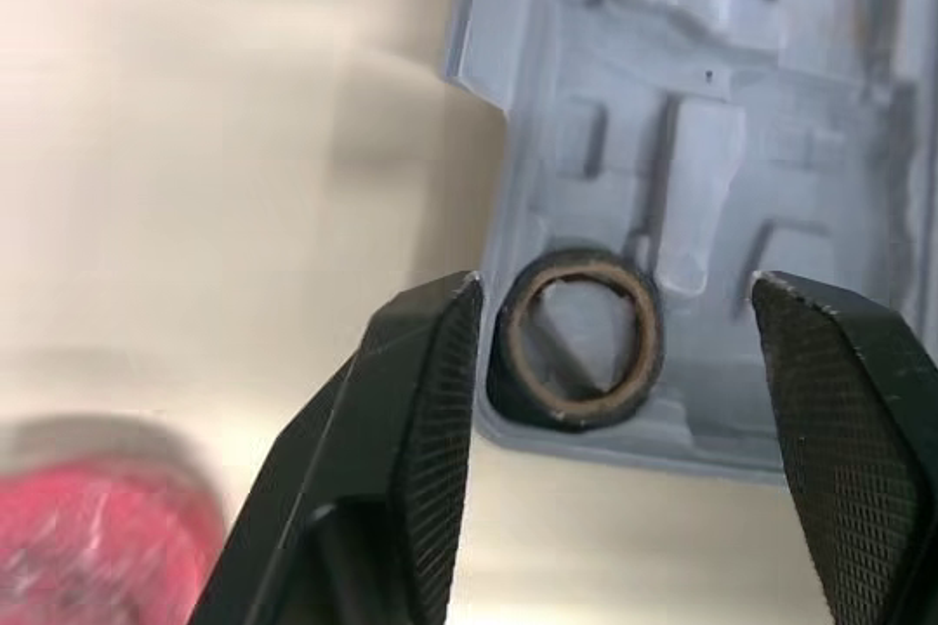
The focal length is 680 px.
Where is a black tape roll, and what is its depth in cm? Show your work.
Location: (518, 391)
Edges: (565, 431), (593, 251)
Size in the image = sqrt((593 - 565)^2 + (431 - 251)^2) = 182 px
Actual size: about 4.6 cm
Depth = focal length * actual size / size in the image = 680 * 4.6 / 182 = 17.2 cm
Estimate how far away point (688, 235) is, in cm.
18.1
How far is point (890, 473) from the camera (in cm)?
6.2
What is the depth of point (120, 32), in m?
0.17
